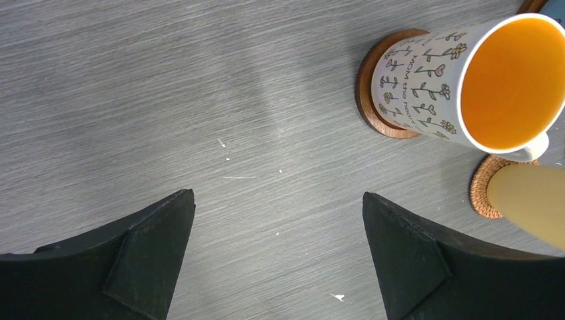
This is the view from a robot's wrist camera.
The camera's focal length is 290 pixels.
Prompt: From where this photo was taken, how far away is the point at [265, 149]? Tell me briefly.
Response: In camera coordinates, the point at [265, 149] has a depth of 29.4 cm.

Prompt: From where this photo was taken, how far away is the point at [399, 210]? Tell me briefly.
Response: In camera coordinates, the point at [399, 210] has a depth of 11.3 cm.

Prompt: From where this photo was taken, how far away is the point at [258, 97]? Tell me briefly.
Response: In camera coordinates, the point at [258, 97] has a depth of 27.9 cm.

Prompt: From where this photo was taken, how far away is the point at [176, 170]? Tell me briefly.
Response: In camera coordinates, the point at [176, 170] has a depth of 28.3 cm.

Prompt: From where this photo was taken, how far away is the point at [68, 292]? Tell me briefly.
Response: In camera coordinates, the point at [68, 292] has a depth of 6.2 cm.

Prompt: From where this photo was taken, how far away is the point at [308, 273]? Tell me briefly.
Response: In camera coordinates, the point at [308, 273] has a depth of 34.7 cm.

